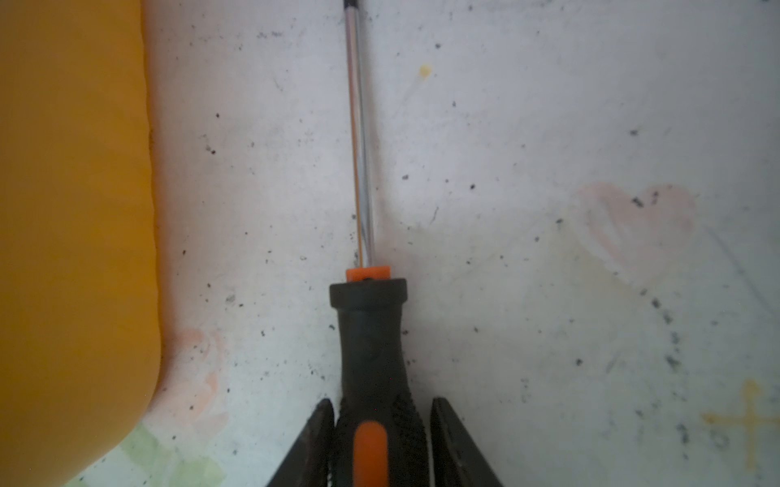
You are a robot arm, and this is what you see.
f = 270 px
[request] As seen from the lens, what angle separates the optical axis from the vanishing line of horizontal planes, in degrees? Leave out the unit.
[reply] 83
